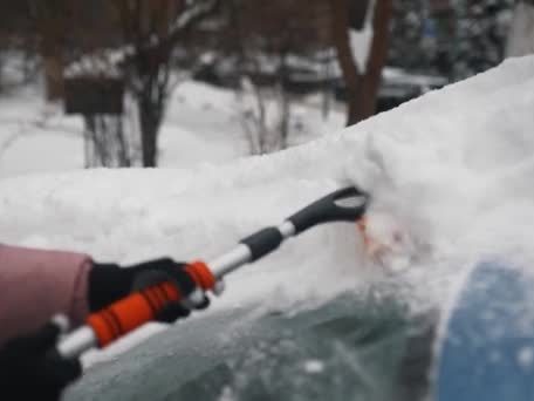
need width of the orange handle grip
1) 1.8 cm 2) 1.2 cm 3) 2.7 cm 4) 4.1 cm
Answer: 4
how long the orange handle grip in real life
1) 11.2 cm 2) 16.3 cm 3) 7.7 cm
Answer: 2
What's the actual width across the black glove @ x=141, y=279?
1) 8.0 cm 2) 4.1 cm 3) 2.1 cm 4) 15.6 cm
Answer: 1
